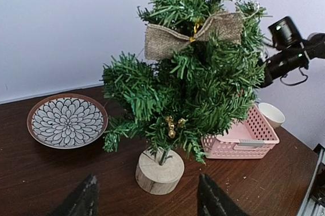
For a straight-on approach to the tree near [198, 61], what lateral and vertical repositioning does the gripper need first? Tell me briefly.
About 51 millimetres right and 29 millimetres up.
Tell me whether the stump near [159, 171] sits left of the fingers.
No.
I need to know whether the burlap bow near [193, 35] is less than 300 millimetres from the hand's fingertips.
Yes.
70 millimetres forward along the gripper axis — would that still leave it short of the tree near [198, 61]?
Yes.
